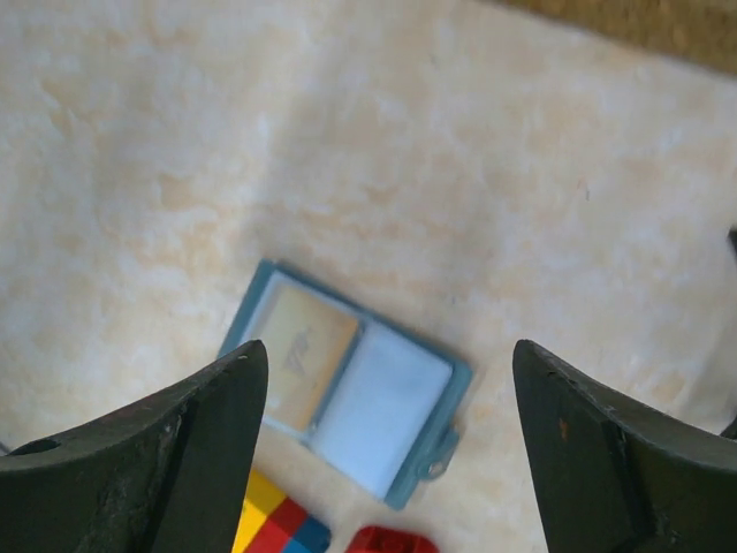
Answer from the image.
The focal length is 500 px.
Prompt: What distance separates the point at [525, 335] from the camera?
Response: 12.1 in

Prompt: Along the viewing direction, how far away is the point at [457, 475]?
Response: 12.6 in

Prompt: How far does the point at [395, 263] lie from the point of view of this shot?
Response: 12.9 in

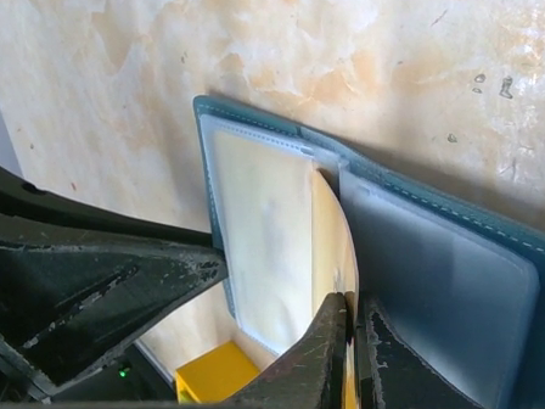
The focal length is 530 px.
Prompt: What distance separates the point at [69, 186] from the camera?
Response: 17.6 in

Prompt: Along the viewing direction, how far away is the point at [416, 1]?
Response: 4.5 in

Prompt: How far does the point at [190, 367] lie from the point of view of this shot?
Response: 10.4 in

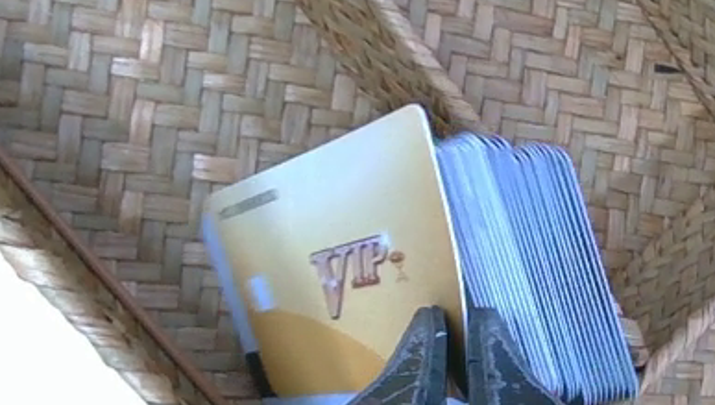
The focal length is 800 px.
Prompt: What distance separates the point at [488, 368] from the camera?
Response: 4.3 in

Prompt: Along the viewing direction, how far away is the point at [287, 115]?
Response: 8.5 in

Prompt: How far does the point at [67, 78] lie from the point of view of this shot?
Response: 8.2 in

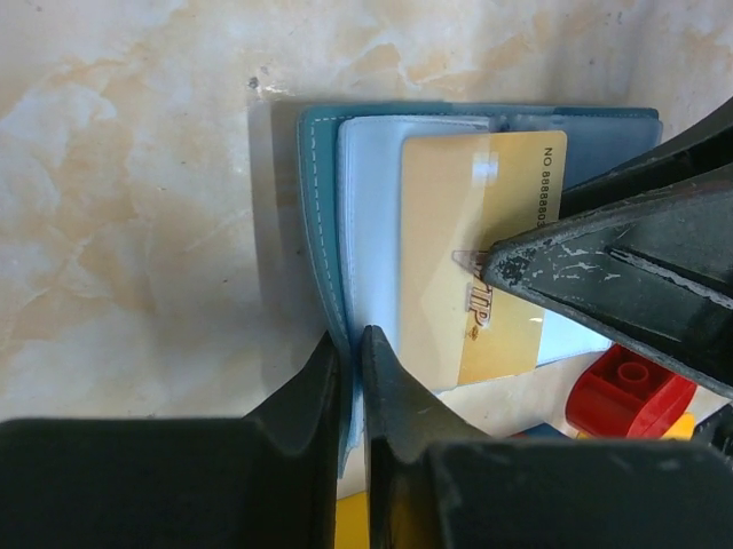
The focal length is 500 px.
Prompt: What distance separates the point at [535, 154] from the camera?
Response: 6.0 in

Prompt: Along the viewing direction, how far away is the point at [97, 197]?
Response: 4.1 in

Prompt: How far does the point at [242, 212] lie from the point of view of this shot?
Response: 4.9 in

